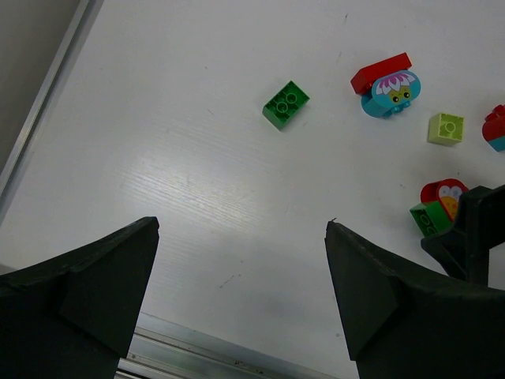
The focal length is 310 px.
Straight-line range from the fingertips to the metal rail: 25.9 cm.
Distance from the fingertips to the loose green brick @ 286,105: 24.2 cm.
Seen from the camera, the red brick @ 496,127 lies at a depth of 37.7 cm.
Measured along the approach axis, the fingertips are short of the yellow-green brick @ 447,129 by 22.1 cm.
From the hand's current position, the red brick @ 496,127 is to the right.
